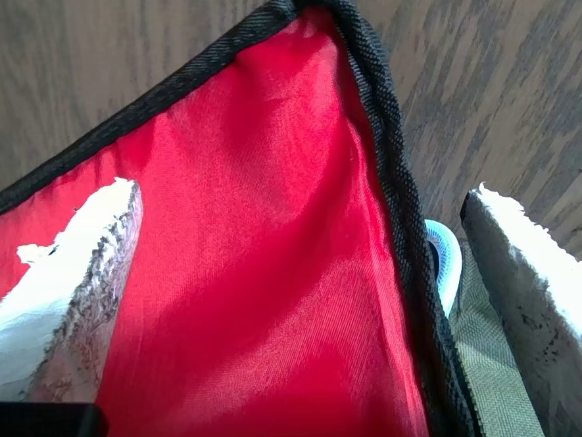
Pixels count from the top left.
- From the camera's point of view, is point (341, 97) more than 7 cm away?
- yes
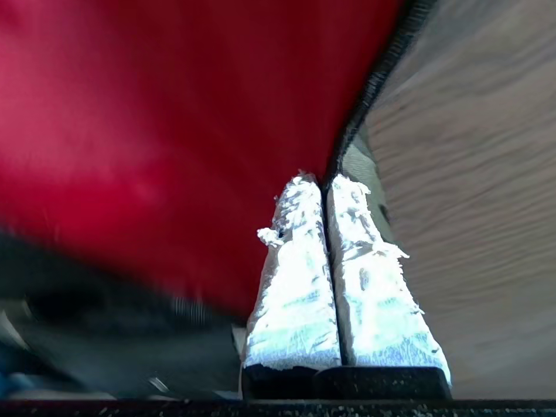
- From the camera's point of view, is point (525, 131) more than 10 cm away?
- yes
